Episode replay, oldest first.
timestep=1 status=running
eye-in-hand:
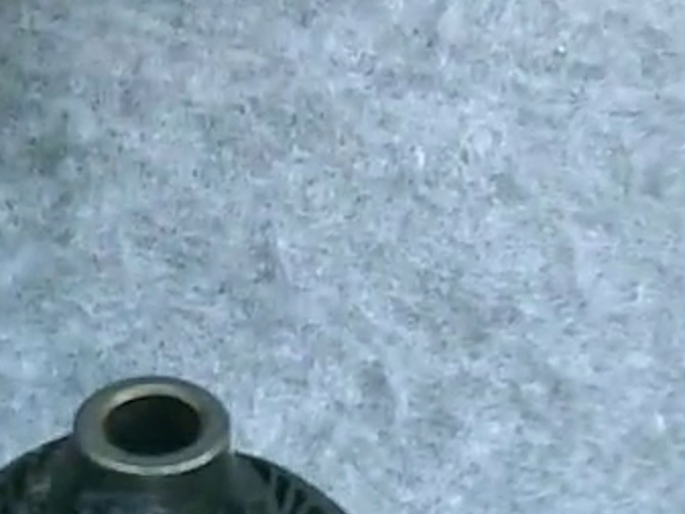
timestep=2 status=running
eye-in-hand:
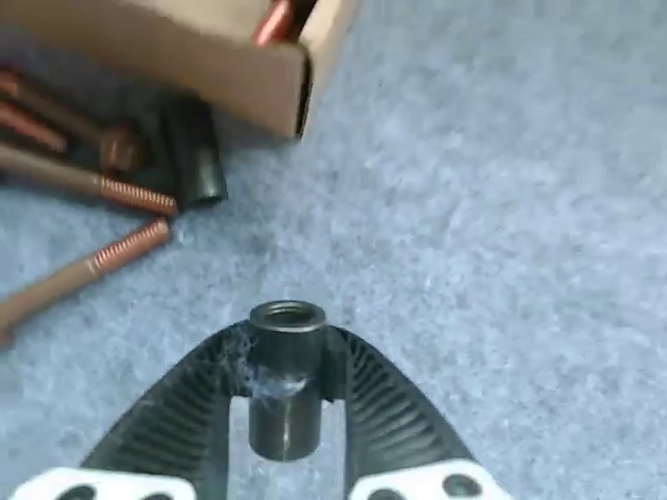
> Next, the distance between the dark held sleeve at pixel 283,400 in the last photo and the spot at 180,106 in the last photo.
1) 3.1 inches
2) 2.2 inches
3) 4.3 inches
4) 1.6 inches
3
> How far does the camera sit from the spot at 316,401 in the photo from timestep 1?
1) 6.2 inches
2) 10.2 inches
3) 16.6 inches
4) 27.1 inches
1
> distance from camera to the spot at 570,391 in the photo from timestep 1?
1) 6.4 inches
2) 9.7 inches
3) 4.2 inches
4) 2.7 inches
1
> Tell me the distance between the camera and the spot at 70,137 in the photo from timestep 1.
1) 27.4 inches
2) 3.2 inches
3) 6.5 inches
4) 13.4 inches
3
